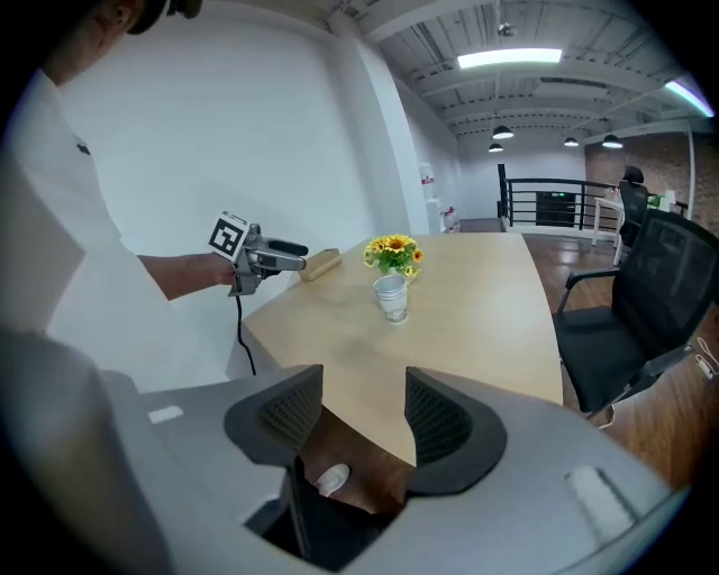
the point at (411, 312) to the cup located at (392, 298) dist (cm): 10
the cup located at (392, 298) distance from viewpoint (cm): 37
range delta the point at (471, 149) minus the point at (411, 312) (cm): 345
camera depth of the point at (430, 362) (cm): 30
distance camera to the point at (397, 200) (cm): 128
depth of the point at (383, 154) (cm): 112
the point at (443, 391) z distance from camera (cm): 7
